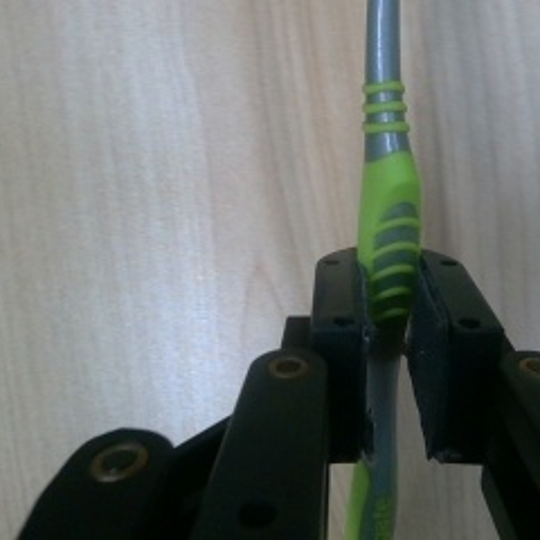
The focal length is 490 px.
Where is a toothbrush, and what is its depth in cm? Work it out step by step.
Pixel: (388, 219)
Endpoints: (363, 269), (417, 271)
Span in the image = √((417 − 363)² + (271 − 269)²) = 54 px
Physical span ≈ 1.0 cm
Depth = focal length × physical span / span in the image = 490 × 1.0 / 54 = 9.1 cm
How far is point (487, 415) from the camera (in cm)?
7.8
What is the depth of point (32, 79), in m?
0.146
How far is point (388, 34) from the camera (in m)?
0.090
